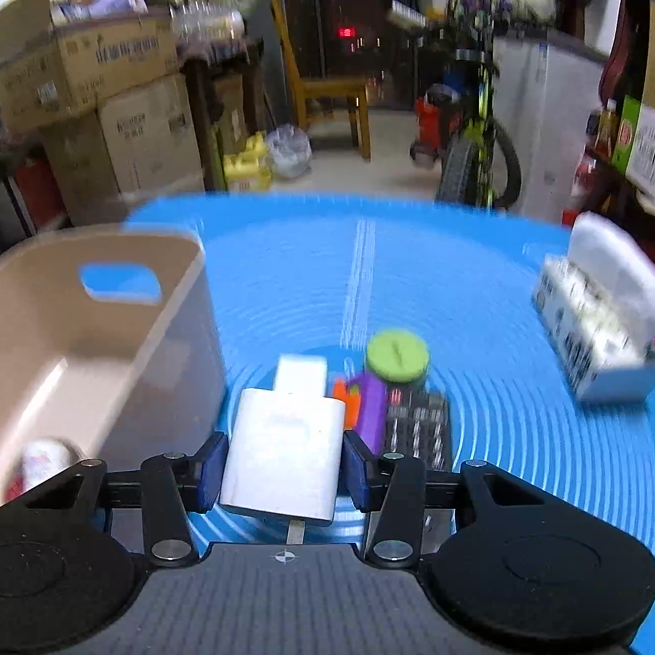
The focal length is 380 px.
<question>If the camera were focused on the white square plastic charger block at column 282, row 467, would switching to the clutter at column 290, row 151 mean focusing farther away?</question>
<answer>yes</answer>
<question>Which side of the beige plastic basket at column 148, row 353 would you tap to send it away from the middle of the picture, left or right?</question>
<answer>right</answer>
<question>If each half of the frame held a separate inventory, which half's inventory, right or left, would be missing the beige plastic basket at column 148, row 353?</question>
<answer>right</answer>
